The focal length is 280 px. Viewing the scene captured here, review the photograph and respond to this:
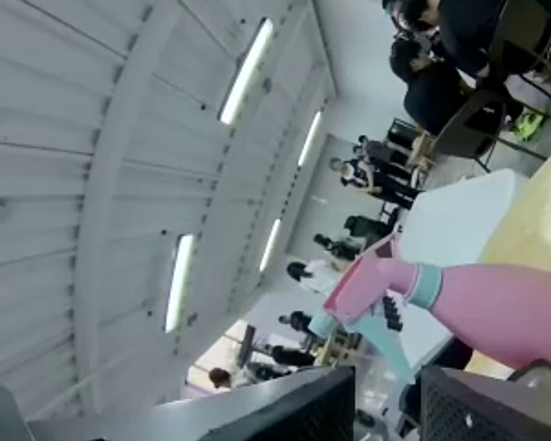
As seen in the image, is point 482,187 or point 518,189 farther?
point 482,187

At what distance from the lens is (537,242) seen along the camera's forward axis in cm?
20.2

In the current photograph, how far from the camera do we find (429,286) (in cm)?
14.5

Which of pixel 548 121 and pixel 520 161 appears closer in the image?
pixel 548 121

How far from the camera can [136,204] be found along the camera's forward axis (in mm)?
2533

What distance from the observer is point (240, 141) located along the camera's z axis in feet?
11.385

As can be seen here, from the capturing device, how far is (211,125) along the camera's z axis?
3.078m

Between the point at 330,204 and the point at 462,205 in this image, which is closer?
the point at 462,205

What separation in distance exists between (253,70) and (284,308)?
3.310m

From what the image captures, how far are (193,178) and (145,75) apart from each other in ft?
4.577

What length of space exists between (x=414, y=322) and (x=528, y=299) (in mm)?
952

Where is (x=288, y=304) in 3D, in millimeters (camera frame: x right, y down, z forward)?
(159, 1311, 4315)

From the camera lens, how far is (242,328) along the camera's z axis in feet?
14.759

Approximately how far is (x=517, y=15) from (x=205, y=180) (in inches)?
127.00

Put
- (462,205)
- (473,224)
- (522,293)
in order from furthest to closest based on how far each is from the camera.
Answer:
1. (462,205)
2. (473,224)
3. (522,293)

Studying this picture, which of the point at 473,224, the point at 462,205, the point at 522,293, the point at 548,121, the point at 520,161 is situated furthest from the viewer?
the point at 520,161

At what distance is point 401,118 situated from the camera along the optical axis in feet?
13.570

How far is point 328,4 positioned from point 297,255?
3.609 m

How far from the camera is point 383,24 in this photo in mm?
3101

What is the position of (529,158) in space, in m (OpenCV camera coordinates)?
(1.465, -0.412, 1.162)

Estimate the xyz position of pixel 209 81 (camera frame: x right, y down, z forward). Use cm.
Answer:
(-70.8, -135.1, 273.3)

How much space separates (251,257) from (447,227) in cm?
365.5

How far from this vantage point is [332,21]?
3521mm
